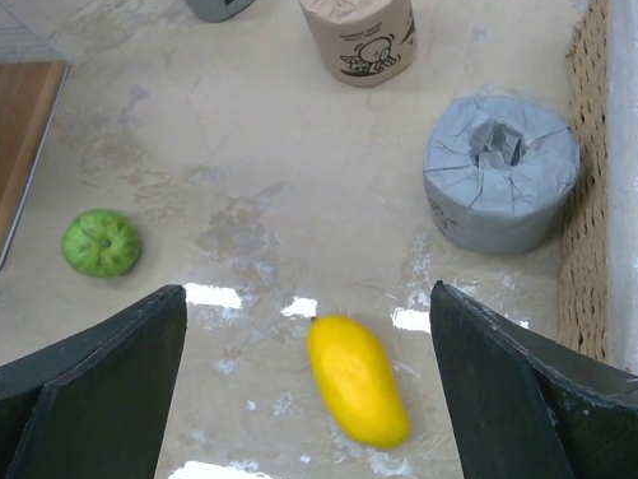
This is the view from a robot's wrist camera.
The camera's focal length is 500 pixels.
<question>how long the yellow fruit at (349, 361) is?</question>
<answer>0.11 m</answer>
